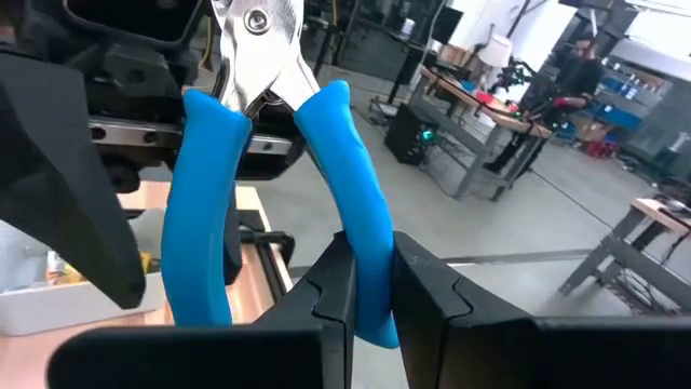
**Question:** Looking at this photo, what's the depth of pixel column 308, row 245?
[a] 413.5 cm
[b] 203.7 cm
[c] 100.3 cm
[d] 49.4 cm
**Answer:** [b] 203.7 cm

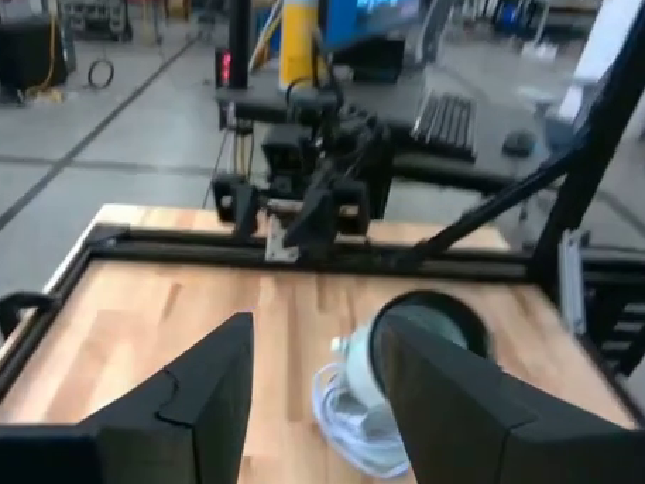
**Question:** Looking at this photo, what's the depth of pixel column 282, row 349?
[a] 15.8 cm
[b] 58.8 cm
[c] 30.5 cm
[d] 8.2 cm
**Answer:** [b] 58.8 cm

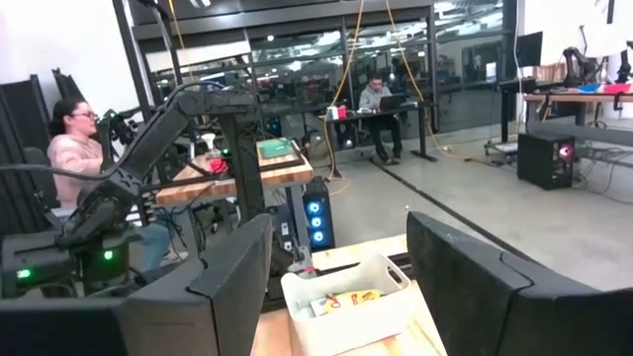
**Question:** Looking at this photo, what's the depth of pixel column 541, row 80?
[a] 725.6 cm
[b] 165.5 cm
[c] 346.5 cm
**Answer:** [c] 346.5 cm

